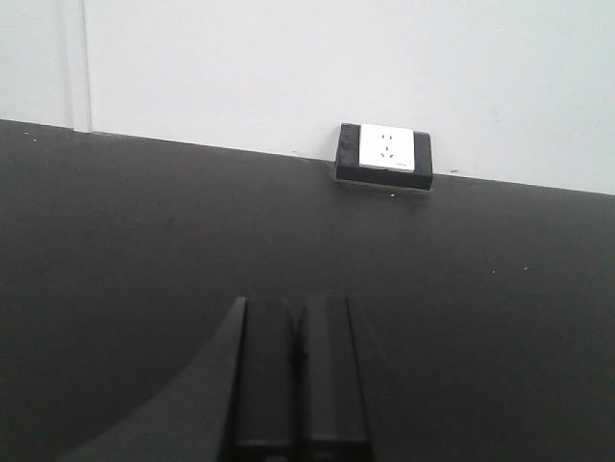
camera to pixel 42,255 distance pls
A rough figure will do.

~18 inches

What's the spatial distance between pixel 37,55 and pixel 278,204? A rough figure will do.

~19 inches

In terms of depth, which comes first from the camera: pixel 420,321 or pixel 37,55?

pixel 420,321

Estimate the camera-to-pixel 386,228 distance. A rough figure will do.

~23 inches

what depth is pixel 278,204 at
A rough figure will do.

~24 inches

